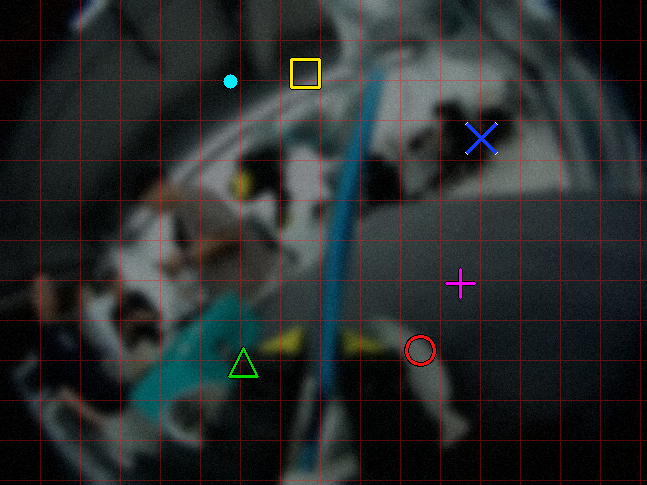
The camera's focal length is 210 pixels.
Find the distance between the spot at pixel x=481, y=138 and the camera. 236.9 cm
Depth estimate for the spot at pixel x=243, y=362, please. 7.4 cm
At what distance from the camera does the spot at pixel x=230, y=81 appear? 227.0 cm
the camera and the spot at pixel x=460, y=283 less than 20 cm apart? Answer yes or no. No
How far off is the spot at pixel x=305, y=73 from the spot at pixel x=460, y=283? 359.0 cm
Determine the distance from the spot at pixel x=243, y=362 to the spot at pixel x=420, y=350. 9.5 cm
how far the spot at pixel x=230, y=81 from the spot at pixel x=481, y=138 399.7 cm
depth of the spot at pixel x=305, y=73 249.8 cm
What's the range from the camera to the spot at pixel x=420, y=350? 10.4 cm
